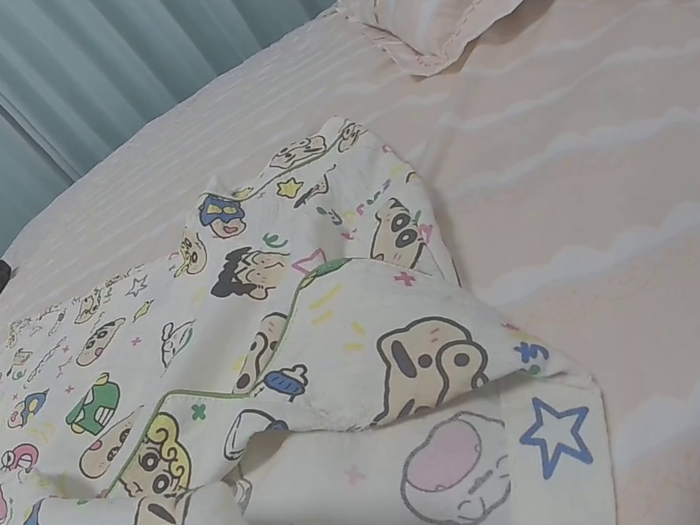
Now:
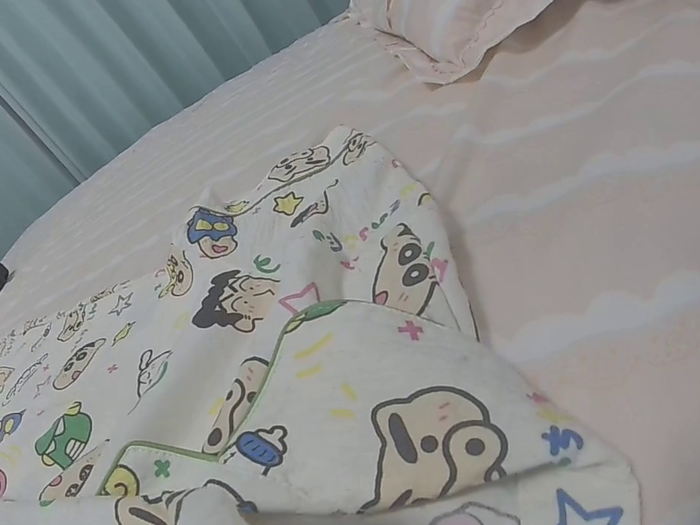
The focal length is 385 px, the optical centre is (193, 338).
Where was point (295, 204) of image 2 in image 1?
[296, 188]
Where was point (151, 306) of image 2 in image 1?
[167, 285]
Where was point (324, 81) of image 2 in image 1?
[316, 75]
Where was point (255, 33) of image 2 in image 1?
[245, 28]
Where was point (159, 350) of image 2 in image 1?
[180, 321]
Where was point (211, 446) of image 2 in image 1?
[240, 388]
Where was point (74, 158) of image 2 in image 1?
[68, 157]
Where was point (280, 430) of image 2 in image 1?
[301, 367]
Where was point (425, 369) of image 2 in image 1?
[418, 305]
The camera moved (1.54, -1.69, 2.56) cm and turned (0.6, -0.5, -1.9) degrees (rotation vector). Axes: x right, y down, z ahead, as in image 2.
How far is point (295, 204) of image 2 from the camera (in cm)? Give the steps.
Match in image 1: (296, 188)
Lens distortion: too large to triangulate
Depth ≈ 26.1 cm
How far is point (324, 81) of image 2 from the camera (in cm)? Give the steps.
Match in image 1: (316, 75)
Lens distortion: too large to triangulate
Depth ≈ 43.2 cm
